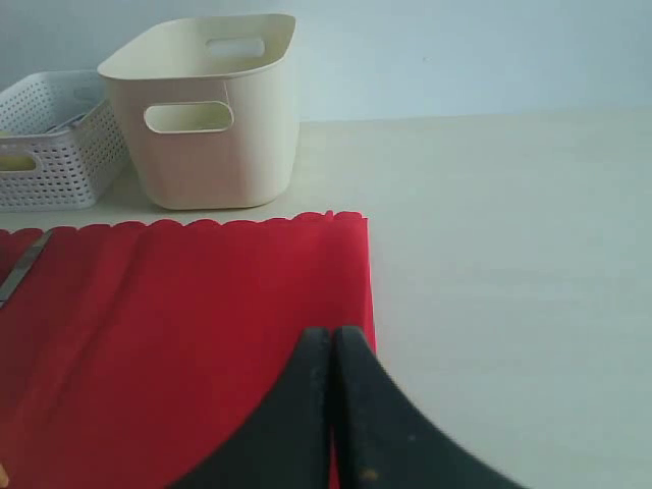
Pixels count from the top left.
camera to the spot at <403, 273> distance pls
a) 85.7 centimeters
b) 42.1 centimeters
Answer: b
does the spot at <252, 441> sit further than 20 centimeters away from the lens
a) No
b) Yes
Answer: a
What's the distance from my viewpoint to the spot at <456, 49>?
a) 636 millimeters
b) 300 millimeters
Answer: a
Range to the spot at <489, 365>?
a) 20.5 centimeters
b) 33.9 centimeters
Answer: b
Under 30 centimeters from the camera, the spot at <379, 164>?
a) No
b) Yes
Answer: a
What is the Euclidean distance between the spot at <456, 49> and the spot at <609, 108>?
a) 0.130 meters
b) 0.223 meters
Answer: b
